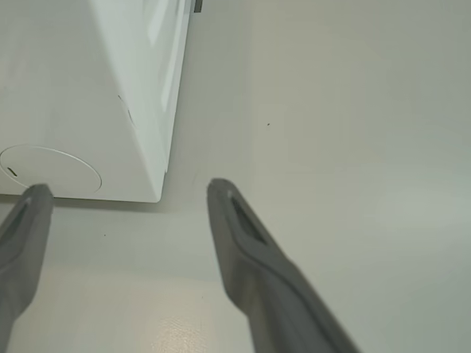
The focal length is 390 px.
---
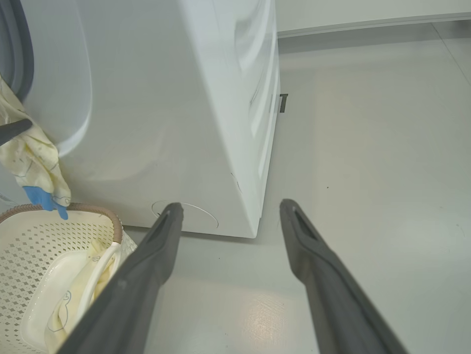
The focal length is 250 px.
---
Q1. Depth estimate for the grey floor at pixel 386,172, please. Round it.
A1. about 42 cm

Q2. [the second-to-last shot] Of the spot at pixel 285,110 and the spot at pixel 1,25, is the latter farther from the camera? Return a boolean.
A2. false

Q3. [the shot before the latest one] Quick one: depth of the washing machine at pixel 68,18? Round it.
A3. about 19 cm

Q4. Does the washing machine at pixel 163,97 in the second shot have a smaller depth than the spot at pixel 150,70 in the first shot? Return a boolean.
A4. true

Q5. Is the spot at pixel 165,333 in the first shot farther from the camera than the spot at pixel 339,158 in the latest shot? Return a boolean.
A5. false

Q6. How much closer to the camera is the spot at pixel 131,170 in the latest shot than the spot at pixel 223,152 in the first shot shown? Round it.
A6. 17 cm

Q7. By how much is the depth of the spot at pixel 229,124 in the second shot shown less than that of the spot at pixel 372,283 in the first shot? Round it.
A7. 16 cm

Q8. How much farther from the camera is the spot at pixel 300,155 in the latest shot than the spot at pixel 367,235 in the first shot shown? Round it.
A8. 8 cm

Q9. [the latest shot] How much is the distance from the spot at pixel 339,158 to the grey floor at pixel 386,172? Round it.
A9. about 8 cm

